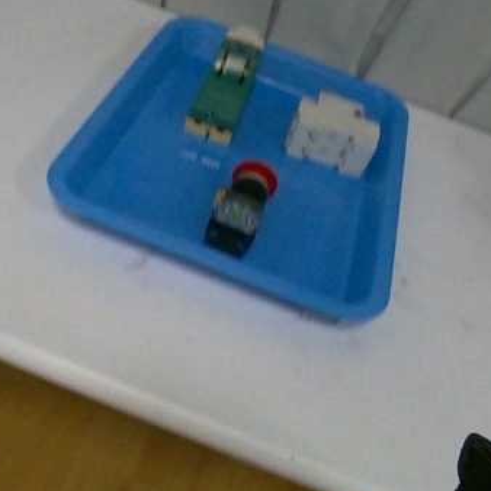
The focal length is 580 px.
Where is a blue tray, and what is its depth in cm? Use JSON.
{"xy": [141, 177], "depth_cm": 48.0}
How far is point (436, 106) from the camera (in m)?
0.634
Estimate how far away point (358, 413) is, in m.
0.386
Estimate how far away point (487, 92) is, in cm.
60.5
